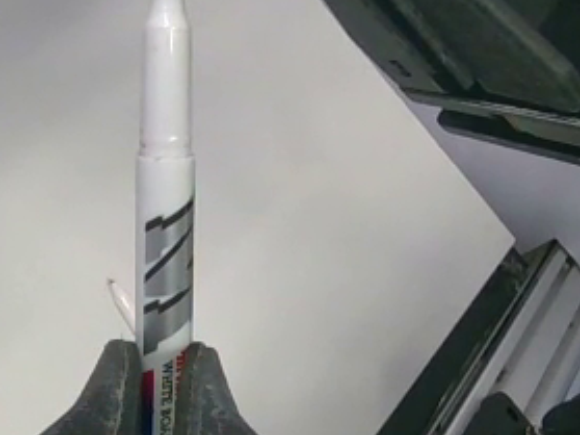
How far does the camera sit from point (x=545, y=202)? 68.2 centimeters
As seen in the photo, which lies farther from the camera: point (x=358, y=86) or point (x=73, y=107)? point (x=358, y=86)
camera to point (x=572, y=359) distance pls 62.1 centimeters
Range to point (x=495, y=388)? 55.3 centimeters
Tell me the distance from the viewpoint to point (x=568, y=396). 59.6 centimeters
